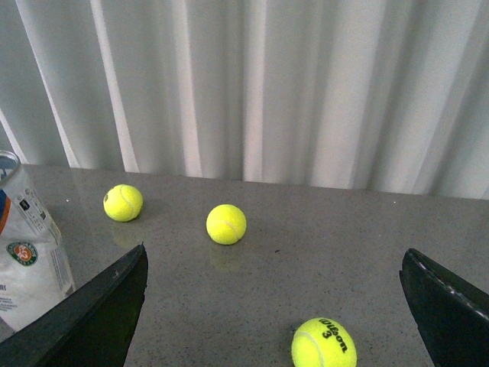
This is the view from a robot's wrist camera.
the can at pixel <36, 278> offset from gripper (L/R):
left by 19.9 cm
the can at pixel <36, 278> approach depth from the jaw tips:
12.0 cm
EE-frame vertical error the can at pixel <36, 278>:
down by 14.1 cm
